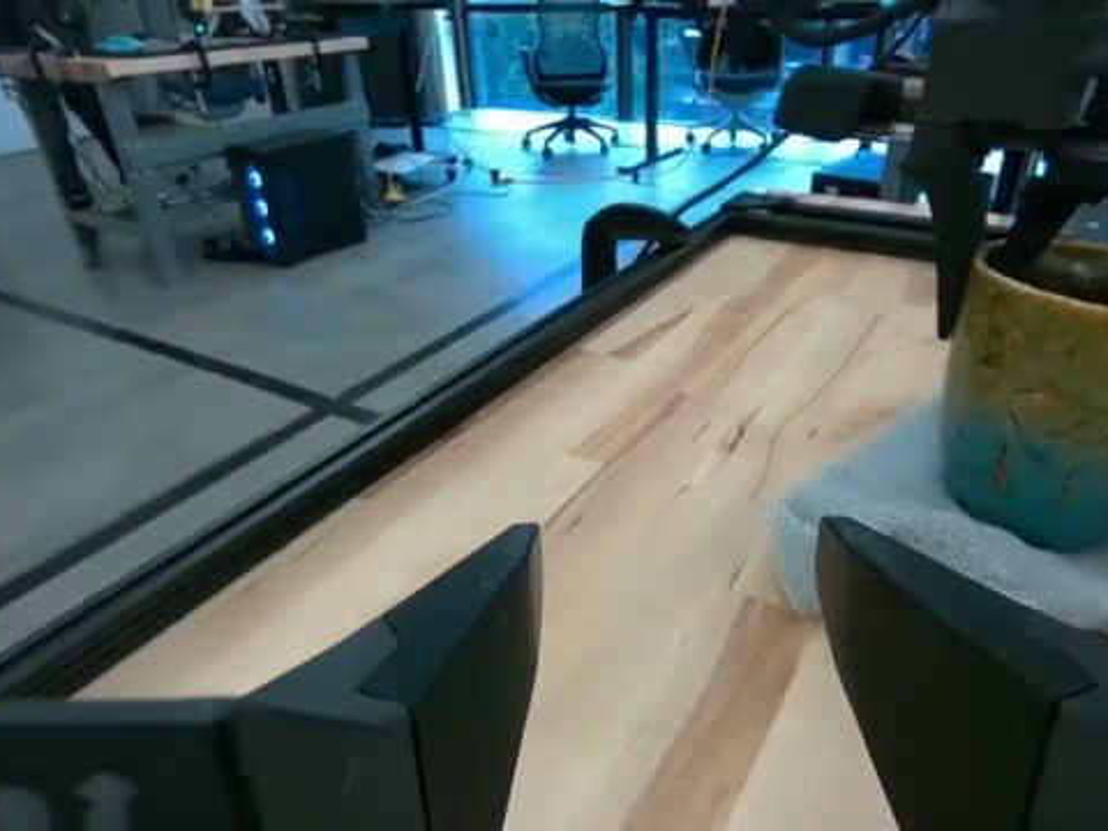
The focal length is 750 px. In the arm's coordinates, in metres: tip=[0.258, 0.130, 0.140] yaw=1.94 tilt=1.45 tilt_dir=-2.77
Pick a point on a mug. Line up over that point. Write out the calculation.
Mug: pixel (1104, 349)
Spot straight below the gripper: below the picture
Gap right in the picture ≈ 0.162 m
Gap up in the picture ≈ 0.154 m
Picture right, in the arm's axes = (cos(yaw), sin(yaw)) = (cos(1.94), sin(1.94)) = (-0.361, 0.933)
Picture up, in the arm's axes = (-sin(yaw), cos(yaw)) = (-0.933, -0.361)
Move = gap right × picture right + gap up × picture up = 0.162 × (-0.361, 0.933) + 0.154 × (-0.933, -0.361) = (-0.202, 0.096) m
New position = tip + move = (0.258, 0.130) + (-0.202, 0.096) = (0.056, 0.226) m
Distance to move = √((-0.202)² + 0.096²) = 0.224 m
Lined up before moving (within 0.02 m)? 0.224 ≥ 0.02, so no
